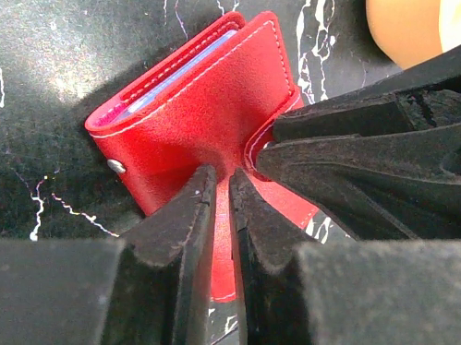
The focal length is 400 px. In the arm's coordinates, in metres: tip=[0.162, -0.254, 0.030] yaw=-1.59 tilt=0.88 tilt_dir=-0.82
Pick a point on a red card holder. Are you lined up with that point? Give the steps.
Red card holder: at (205, 121)
Spot straight below the gripper: (192, 161)
Offset right in the picture ≈ -0.005 m, ignoring height (the point only appears right of the landing spot because of the viewpoint)
Offset up in the picture ≈ 0.022 m
Picture right, in the arm's axes = (cos(yaw), sin(yaw)) = (cos(-1.59), sin(-1.59)) = (-0.019, -1.000)
Picture up, in the arm's axes = (-sin(yaw), cos(yaw)) = (1.000, -0.019)
Move = offset right × picture right + offset up × picture up = -0.005 × (-0.019, -1.000) + 0.022 × (1.000, -0.019) = (0.022, 0.005) m
New position = tip + move = (0.162, -0.254) + (0.022, 0.005) = (0.184, -0.249) m
Length of the move = √(0.022² + 0.005²) = 0.023 m
Lined up (within 0.02 m)? 0.023 ≥ 0.02, so no
